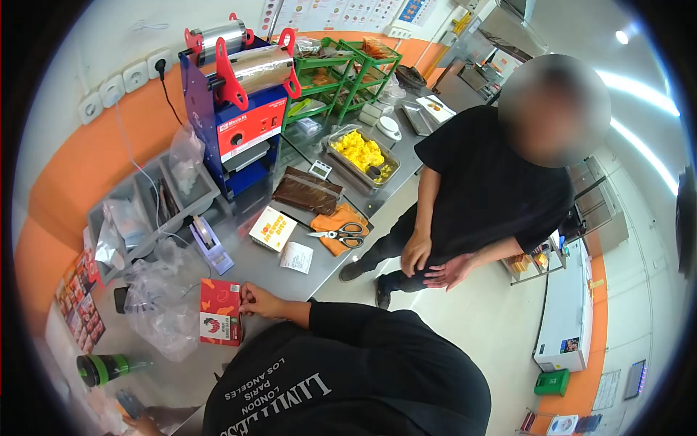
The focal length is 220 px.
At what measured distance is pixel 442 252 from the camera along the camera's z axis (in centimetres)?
73.2

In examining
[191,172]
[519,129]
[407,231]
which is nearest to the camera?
[519,129]

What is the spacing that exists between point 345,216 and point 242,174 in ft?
1.223

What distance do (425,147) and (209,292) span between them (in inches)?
31.49

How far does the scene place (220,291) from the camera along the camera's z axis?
1.577 feet

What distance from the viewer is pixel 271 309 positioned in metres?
0.505

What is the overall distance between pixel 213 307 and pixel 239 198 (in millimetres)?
393

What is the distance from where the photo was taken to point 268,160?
0.686 m

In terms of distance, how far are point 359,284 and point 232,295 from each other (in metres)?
1.162

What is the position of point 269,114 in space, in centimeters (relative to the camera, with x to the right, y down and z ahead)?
(-20.6, -26.7, 48.1)

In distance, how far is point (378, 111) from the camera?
3.497 feet

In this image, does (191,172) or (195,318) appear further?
(191,172)

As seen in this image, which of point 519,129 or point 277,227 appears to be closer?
point 519,129

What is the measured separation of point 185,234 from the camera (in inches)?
22.31

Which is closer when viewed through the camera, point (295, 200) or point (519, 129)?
point (519, 129)

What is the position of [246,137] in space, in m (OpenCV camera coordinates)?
(-0.262, -0.207, 0.479)

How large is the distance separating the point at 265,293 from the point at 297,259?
14.4cm

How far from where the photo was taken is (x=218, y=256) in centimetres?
52.2

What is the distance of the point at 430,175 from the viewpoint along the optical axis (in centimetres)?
75.9

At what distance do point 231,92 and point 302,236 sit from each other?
0.483 m

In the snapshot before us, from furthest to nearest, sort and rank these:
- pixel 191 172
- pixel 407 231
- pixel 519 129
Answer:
pixel 407 231, pixel 191 172, pixel 519 129

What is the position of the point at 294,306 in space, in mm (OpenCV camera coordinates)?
(-143, 208, 506)

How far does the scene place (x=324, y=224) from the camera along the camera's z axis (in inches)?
28.90
